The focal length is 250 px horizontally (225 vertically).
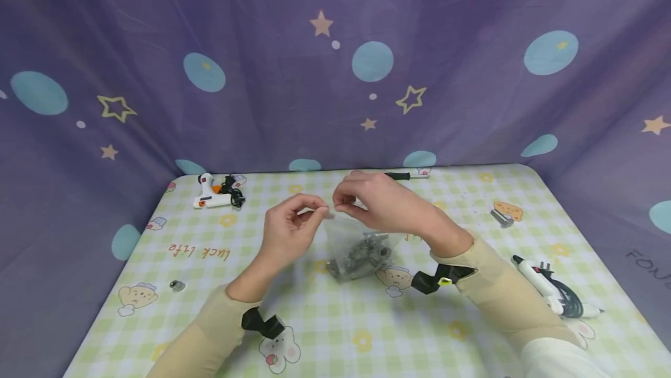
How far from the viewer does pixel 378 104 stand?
51.2 cm

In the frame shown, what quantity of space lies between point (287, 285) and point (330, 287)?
86 mm

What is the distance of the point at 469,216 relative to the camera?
59.0cm

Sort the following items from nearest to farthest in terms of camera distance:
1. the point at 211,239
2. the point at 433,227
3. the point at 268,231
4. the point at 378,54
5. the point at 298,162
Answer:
the point at 433,227, the point at 268,231, the point at 378,54, the point at 211,239, the point at 298,162

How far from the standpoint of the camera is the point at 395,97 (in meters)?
0.49

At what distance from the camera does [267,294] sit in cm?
48.3

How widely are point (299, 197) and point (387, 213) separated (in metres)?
0.13

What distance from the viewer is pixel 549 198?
624mm

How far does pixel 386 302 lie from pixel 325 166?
0.39 meters

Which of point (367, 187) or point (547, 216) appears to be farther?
point (547, 216)

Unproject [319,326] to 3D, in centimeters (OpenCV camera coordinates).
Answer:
(-4.2, 27.2, 44.8)

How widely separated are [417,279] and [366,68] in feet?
1.30

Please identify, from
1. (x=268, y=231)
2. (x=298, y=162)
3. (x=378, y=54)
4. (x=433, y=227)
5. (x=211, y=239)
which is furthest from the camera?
(x=298, y=162)

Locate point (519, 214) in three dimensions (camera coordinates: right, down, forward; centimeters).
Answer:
(42.0, 6.5, 59.3)

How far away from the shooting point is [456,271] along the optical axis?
1.043ft

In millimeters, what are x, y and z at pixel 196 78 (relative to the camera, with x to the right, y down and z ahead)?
(-267, -224, 455)

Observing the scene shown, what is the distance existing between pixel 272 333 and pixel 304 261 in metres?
0.18

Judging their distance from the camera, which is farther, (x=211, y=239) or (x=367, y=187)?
(x=211, y=239)

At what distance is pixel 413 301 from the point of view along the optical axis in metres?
0.48

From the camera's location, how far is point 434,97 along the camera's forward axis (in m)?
0.52

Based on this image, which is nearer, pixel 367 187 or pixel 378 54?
pixel 367 187

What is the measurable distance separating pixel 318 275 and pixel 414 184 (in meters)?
0.35

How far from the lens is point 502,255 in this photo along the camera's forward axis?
20.76 inches
